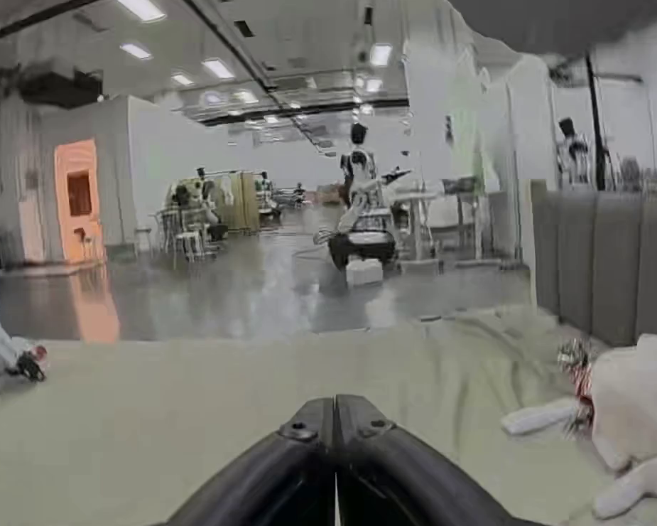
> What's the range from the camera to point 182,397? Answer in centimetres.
88 cm
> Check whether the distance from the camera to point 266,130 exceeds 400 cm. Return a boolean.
true
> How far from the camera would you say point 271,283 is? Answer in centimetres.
408 cm
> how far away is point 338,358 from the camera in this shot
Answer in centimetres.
101 cm
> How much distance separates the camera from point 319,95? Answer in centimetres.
662 cm
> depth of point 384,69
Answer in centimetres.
637 cm
